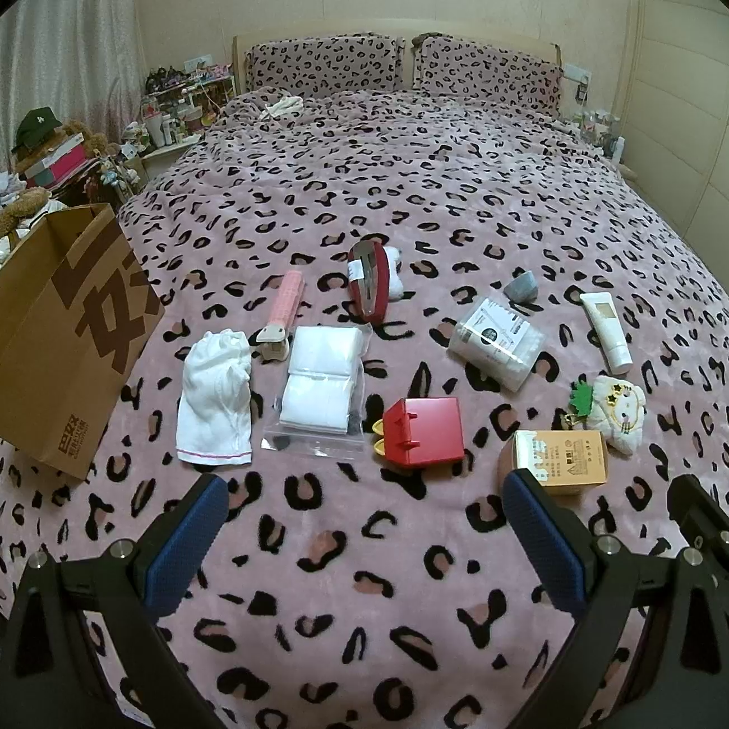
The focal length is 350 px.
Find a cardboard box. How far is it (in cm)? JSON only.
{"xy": [567, 461], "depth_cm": 22.4}
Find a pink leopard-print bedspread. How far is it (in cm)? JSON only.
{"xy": [362, 593], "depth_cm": 21.8}
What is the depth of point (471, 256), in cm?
41.2
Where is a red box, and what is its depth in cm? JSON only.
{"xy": [421, 434], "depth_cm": 25.3}
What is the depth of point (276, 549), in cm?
23.8
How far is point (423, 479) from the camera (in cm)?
27.0
